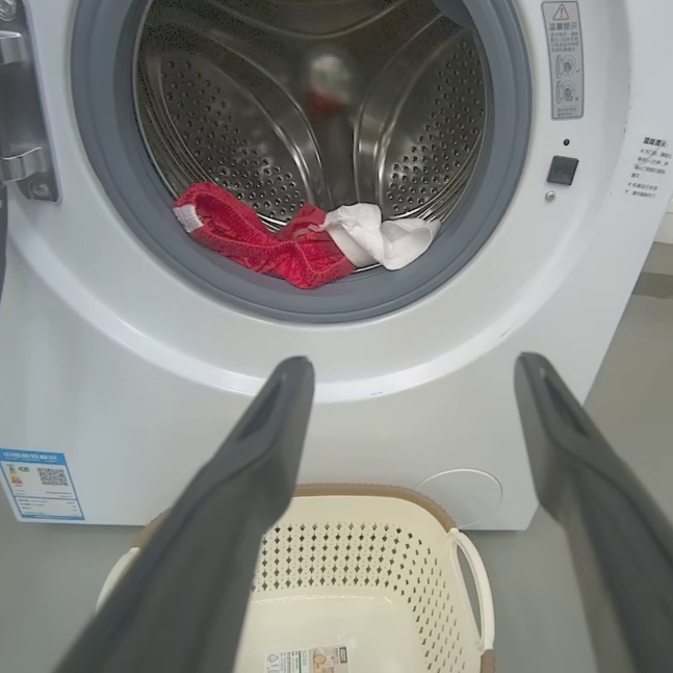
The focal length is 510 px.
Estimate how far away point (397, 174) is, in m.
0.748
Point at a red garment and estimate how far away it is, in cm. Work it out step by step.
Location: (299, 255)
Edges: (178, 200), (350, 262)
Span in pixels = sqrt((350 - 178)**2 + (262 - 200)**2) = 183 px
Real span ~ 16.2 cm
Distance = focal length * real span / span in pixels = 510 * 16.2 / 183 = 45.1 cm
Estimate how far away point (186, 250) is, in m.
0.426
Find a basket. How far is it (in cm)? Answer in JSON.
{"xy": [358, 609], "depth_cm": 54.5}
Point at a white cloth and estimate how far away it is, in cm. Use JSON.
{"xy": [386, 242], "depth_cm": 48.8}
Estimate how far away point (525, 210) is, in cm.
42.7
